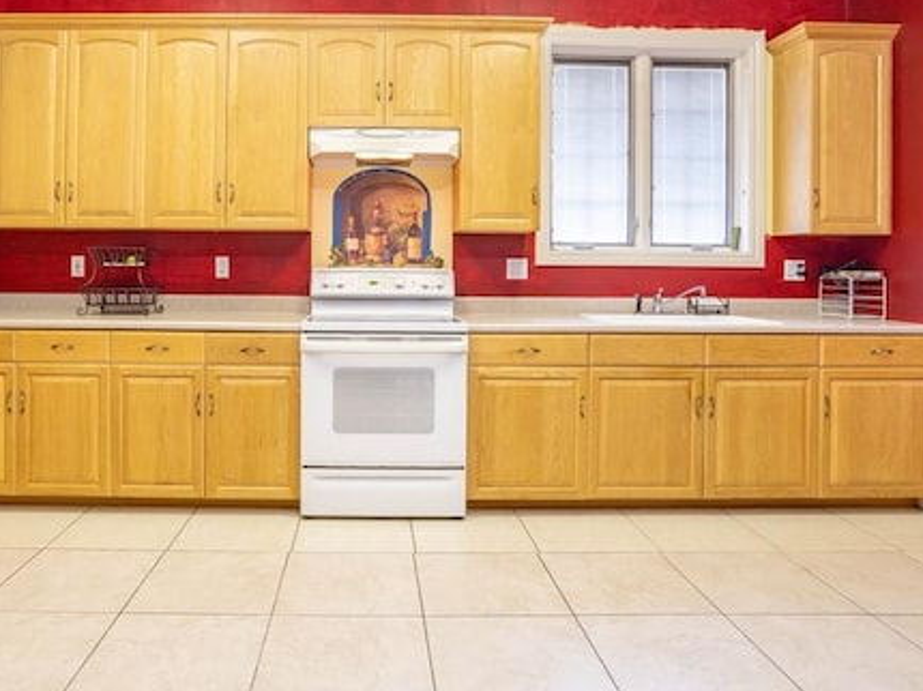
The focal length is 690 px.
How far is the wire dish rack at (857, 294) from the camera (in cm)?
372.5
